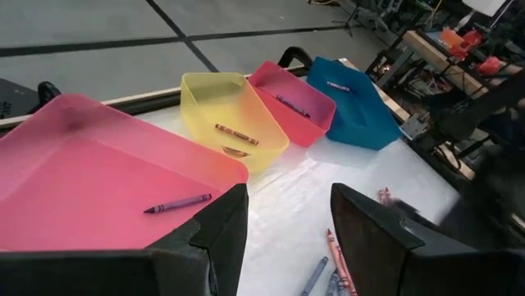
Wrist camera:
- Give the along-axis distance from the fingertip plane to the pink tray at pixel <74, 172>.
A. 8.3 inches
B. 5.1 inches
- A
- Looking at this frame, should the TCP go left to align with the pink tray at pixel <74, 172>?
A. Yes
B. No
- A
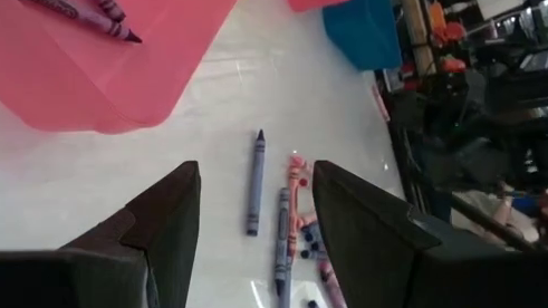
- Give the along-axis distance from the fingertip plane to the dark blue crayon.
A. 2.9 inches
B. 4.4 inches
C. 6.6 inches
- C
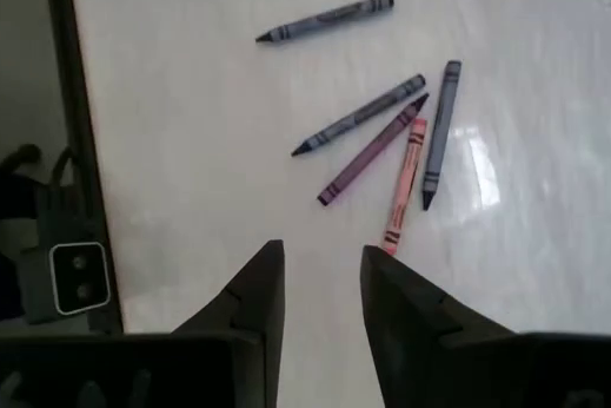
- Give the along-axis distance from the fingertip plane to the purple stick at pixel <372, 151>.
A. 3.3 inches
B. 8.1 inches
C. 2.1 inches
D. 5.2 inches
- D
